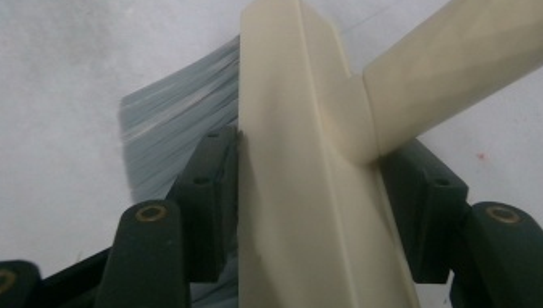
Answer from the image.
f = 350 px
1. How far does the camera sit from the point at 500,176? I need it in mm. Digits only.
153
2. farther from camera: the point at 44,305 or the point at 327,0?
point at 327,0
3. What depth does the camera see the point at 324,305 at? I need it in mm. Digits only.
68
